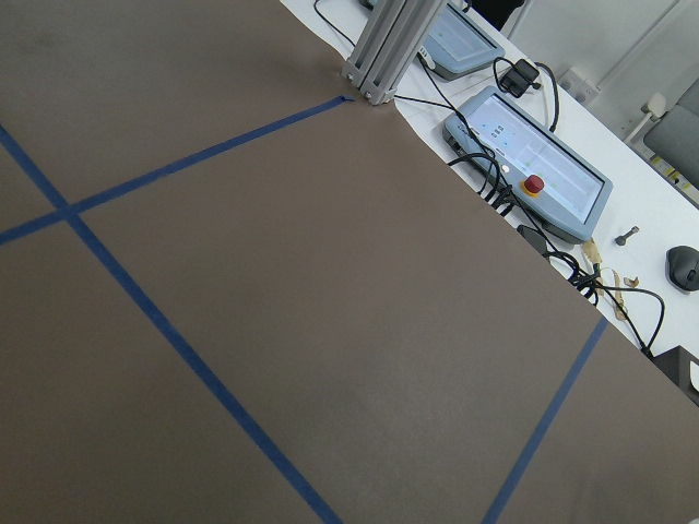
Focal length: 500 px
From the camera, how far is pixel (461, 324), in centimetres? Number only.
49.2
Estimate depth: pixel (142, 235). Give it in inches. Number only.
15.9
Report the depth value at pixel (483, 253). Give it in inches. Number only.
22.2
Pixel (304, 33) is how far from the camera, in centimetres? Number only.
65.4
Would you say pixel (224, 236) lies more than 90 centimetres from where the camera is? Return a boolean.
false
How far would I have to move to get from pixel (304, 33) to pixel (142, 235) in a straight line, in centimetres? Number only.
38.7
